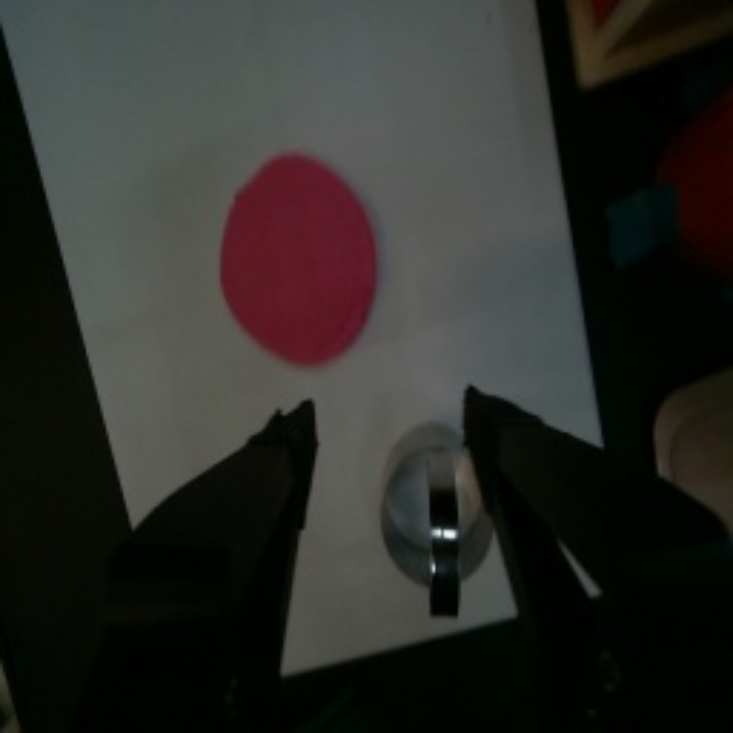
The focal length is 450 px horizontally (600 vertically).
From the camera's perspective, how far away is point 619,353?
23.4cm

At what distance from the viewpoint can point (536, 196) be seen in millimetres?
228

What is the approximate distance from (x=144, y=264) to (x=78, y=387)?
0.070m

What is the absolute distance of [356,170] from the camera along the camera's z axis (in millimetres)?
233

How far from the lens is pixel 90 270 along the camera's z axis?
0.250 metres

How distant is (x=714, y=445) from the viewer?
229 mm

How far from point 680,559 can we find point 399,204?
18.8 centimetres

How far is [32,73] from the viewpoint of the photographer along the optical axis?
238 mm

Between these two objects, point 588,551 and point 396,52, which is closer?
point 588,551

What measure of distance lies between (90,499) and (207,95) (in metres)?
0.189

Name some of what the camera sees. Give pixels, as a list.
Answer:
- cutter (430,496)

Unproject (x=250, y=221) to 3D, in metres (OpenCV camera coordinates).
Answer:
(-0.062, -0.058, 0.240)

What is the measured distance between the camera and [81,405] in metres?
0.261

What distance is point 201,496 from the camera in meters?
0.088

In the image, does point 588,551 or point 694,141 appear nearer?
point 588,551

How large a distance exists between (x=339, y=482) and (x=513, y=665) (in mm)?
131

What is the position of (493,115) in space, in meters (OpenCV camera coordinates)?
(0.065, -0.095, 0.225)
